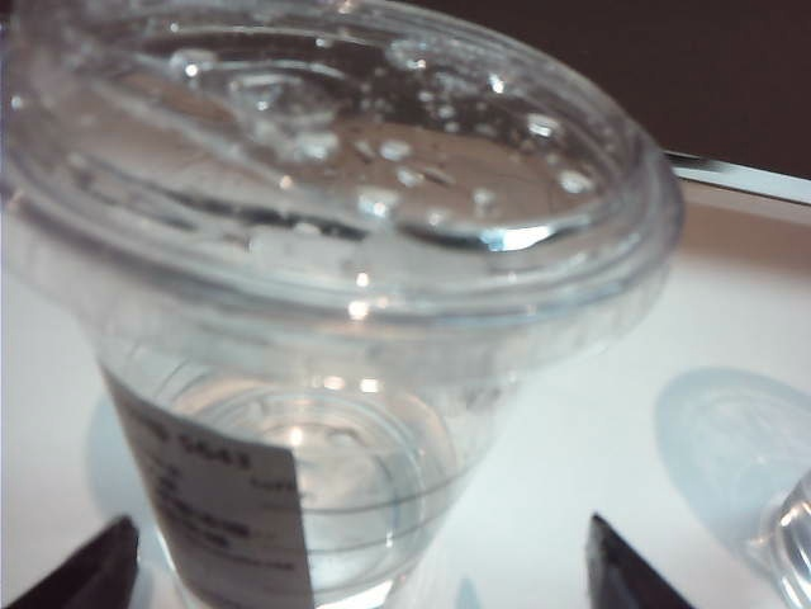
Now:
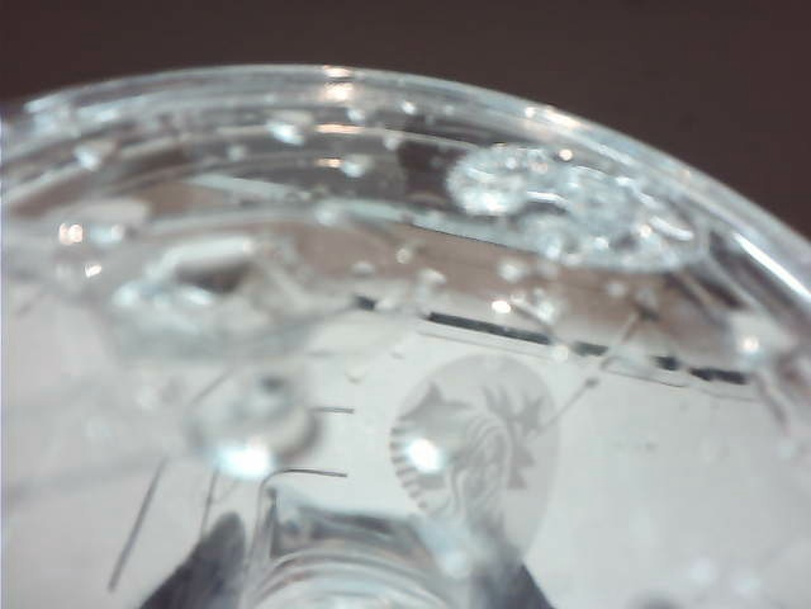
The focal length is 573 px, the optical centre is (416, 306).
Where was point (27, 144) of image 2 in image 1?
out of view
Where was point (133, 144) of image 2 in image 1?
out of view
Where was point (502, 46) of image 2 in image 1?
out of view
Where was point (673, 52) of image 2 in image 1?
out of view
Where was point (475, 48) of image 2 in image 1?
out of view
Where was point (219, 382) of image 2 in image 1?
out of view
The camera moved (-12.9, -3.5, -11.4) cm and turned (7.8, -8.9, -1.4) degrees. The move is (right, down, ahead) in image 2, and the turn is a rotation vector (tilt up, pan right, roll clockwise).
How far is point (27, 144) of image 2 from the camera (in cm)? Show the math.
In image 1: out of view, so can't triangulate
Estimated depth ≈ 43.9 cm
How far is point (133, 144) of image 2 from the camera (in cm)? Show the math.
In image 1: out of view, so can't triangulate
Estimated depth ≈ 46.1 cm
